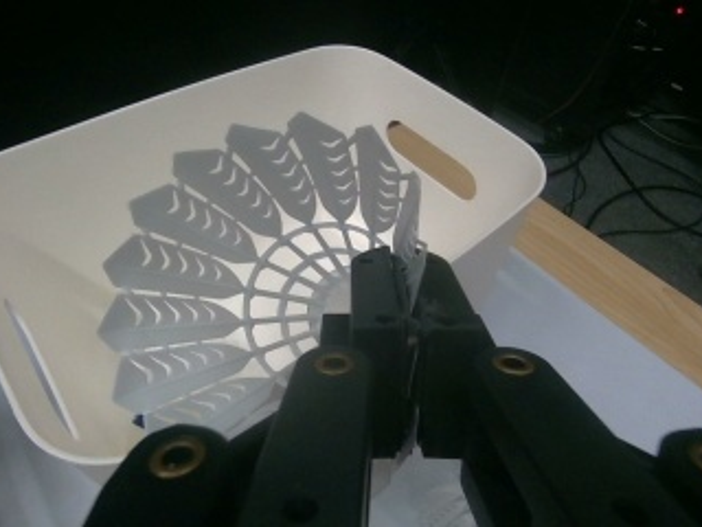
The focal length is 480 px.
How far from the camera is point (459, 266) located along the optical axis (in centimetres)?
21.2

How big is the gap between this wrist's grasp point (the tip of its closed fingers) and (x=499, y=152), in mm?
191

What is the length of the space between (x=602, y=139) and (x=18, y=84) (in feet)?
5.568

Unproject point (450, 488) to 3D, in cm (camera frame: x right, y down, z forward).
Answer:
(5.9, 13.3, 28.1)

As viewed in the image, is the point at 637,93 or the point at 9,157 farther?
the point at 637,93

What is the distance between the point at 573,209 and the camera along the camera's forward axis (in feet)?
4.653

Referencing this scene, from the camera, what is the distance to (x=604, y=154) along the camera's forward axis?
5.229 feet

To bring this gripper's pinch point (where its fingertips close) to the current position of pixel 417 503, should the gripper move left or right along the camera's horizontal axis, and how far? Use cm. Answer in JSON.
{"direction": "right", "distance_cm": 3.1}

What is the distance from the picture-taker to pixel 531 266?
39.8 cm

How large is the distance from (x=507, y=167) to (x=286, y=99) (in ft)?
0.510

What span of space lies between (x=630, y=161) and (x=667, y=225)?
0.975 ft

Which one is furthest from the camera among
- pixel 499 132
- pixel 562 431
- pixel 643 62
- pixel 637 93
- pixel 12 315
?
pixel 637 93

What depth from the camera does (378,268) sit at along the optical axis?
10.8 cm

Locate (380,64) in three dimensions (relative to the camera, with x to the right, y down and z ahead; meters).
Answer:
(0.020, -0.132, 0.316)

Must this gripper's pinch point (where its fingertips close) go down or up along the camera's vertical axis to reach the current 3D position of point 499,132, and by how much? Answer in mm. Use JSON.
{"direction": "up", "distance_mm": 80}

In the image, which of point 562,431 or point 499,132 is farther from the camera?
point 499,132

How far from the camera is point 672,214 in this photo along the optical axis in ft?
4.634

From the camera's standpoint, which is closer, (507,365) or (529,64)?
(507,365)

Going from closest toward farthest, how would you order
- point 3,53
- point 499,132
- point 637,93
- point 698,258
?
point 499,132 → point 3,53 → point 698,258 → point 637,93

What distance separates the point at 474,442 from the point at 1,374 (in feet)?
0.518

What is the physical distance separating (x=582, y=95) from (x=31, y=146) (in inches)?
56.28

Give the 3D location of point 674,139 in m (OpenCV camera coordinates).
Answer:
(1.129, -0.433, 1.658)

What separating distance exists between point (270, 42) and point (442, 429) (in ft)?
4.427

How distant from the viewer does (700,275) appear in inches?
49.70

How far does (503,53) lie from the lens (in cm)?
136.2

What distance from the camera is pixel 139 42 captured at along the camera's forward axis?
105.9 centimetres

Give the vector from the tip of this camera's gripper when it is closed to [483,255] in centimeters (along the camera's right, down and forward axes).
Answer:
(5.6, -1.0, 11.9)
